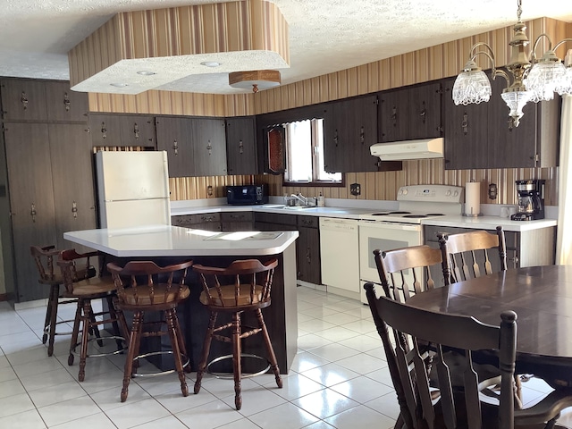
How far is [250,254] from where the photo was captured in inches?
121

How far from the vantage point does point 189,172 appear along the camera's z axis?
6.58m

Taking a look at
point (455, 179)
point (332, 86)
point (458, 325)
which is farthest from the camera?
point (332, 86)

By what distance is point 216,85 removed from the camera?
20.2 feet

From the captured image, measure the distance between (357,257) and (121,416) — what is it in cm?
283

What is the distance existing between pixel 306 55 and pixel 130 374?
10.7ft

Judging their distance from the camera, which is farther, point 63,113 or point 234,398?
point 63,113

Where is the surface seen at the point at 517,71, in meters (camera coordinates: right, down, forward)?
(1.06, -0.65, 2.28)

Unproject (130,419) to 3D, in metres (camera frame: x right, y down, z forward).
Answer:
(-0.87, 1.15, 2.81)

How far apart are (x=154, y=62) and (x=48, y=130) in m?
2.65

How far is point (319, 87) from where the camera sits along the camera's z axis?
19.3 ft

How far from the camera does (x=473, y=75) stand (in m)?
2.32

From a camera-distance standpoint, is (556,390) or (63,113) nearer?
(556,390)

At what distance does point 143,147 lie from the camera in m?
6.35

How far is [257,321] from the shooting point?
125 inches

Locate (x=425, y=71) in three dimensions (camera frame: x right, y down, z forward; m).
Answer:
(1.30, -1.33, 4.65)

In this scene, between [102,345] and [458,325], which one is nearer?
[458,325]

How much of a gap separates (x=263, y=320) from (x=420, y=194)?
8.06 feet

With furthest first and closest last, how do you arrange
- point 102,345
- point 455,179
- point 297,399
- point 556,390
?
point 455,179, point 102,345, point 297,399, point 556,390

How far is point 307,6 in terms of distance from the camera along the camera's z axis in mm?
3342

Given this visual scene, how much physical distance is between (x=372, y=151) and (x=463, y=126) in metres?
0.99

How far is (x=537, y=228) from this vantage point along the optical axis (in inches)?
153

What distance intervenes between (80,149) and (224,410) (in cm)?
388
